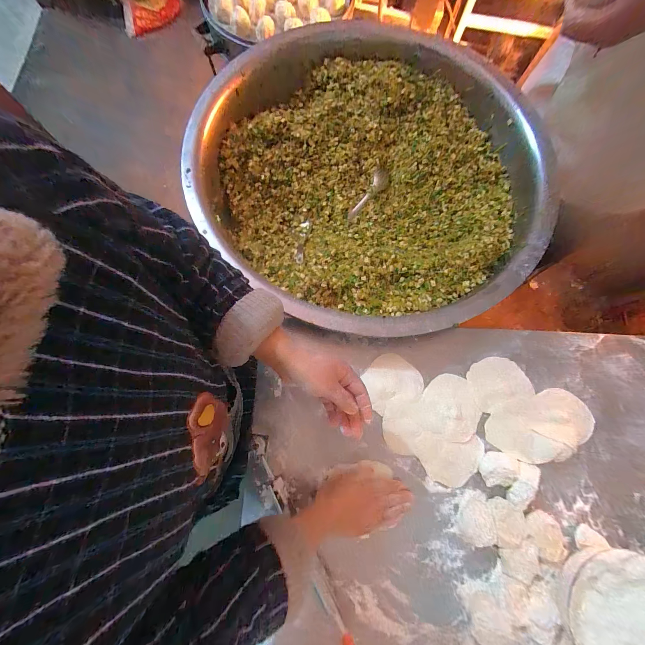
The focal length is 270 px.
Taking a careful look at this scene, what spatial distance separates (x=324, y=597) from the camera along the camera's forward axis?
399 mm

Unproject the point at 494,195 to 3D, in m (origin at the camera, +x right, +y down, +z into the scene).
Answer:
(0.399, -0.294, 0.628)

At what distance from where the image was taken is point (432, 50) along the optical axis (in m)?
0.670

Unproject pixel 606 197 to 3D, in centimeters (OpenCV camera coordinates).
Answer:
(68.1, -30.0, 65.1)

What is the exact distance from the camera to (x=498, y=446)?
1.546 feet

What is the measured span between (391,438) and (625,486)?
0.410 m

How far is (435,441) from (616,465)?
0.325 metres

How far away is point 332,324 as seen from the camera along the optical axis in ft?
1.486

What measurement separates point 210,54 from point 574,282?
1.927 m

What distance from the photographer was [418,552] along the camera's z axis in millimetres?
435

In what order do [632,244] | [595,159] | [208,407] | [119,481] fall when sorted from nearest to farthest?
[119,481] < [208,407] < [595,159] < [632,244]

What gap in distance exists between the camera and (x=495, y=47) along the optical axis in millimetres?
1726

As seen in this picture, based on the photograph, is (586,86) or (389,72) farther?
(389,72)

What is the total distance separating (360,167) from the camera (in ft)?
2.186

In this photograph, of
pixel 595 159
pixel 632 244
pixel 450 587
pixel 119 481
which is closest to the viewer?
pixel 119 481

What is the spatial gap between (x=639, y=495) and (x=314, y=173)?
0.882 m

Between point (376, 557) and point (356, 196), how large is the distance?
71.8cm

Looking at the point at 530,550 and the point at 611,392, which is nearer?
the point at 530,550

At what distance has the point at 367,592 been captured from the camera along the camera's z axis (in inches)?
16.62

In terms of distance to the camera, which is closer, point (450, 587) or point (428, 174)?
point (450, 587)

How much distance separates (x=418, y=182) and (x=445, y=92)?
0.229 meters

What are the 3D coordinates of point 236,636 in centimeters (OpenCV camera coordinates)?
(-8.1, 29.4, 25.4)

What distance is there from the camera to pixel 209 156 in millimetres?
554
